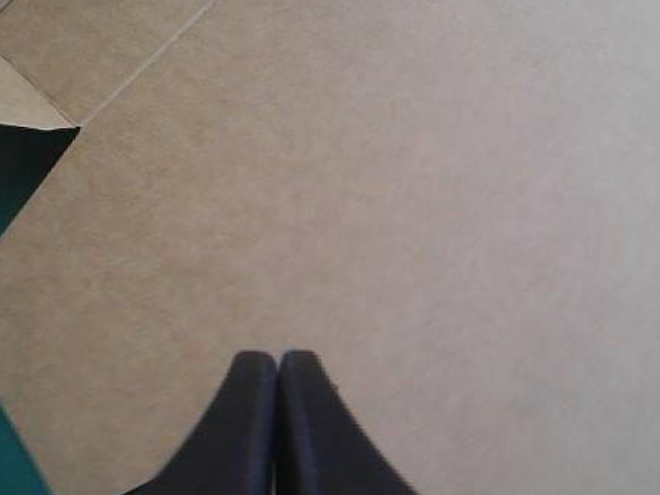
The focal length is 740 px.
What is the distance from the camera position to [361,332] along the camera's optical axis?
0.307 metres

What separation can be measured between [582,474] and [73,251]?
8.81 inches

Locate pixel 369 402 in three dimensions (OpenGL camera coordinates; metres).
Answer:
(0.014, -0.058, -0.288)

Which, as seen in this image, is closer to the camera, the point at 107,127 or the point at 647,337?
the point at 647,337

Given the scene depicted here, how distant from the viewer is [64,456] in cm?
27.3

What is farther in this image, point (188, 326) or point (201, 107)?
point (201, 107)

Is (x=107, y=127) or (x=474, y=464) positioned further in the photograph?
(x=107, y=127)

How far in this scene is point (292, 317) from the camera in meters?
0.311

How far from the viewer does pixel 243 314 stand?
1.021 feet

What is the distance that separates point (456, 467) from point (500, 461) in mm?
16

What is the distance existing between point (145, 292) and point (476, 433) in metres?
0.145

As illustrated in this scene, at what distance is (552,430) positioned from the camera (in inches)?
11.19

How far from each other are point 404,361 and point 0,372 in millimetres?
160

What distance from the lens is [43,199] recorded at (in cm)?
34.9

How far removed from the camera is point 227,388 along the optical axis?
0.103 m

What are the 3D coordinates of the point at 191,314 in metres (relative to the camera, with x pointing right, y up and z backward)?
(-0.058, -0.028, -0.311)

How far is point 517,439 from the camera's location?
28.2cm
